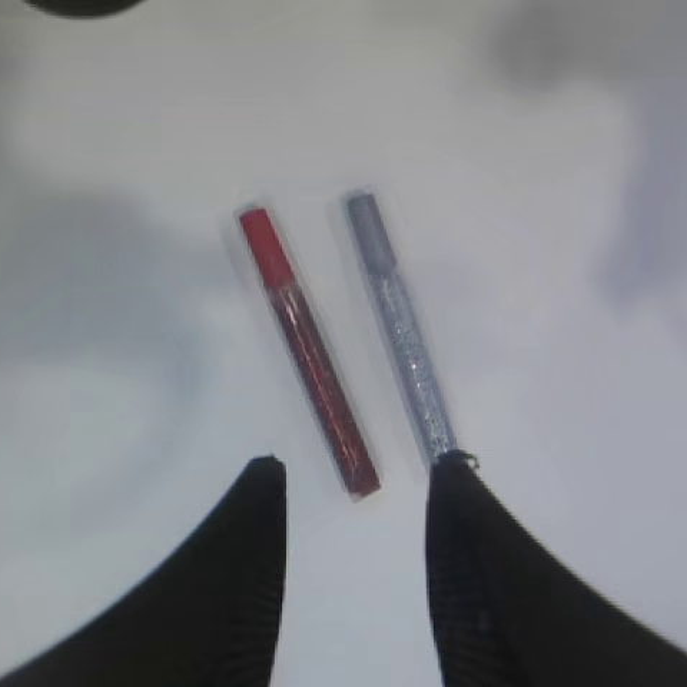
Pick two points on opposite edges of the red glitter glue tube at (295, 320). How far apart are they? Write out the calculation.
Real span ~ 13.0 cm
Edge pixels: (250, 209), (367, 494)
Apparent span = sqrt((367 - 250)**2 + (494 - 209)**2) = 308 px
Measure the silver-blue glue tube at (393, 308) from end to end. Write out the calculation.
Real span ~ 12.0 cm
Edge pixels: (355, 193), (442, 454)
Apparent span = sqrt((442 - 355)**2 + (454 - 193)**2) = 275 px
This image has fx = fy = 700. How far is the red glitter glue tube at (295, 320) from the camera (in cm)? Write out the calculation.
Distance from the camera = focal length * real span / apparent span = 700 * 13.0 / 308 = 29.5 cm
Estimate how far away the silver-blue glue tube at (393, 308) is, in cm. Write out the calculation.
Distance from the camera = focal length * real span / apparent span = 700 * 12.0 / 275 = 30.5 cm
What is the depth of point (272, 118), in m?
0.303
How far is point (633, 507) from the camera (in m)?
0.321
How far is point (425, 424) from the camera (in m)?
0.308
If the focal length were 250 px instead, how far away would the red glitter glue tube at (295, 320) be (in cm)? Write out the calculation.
Distance from the camera = focal length * real span / apparent span = 250 * 13.0 / 308 = 10.6 cm
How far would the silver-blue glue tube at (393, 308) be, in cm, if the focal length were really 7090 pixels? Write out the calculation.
Distance from the camera = focal length * real span / apparent span = 7090 * 12.0 / 275 = 309.4 cm
